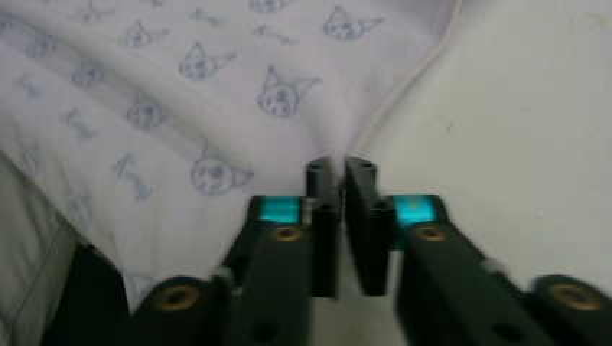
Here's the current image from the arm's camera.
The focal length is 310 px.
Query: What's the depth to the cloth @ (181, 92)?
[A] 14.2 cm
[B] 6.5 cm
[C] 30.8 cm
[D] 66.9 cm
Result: A
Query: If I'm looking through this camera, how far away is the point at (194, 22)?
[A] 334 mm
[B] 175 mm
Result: B
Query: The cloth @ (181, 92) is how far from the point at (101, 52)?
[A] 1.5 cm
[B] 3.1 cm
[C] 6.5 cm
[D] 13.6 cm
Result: C
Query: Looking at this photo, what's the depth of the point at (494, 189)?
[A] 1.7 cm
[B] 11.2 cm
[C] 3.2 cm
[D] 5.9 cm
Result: B
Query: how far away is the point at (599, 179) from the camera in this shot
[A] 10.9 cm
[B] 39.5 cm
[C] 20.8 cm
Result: A
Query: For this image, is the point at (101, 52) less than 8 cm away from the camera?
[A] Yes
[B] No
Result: B
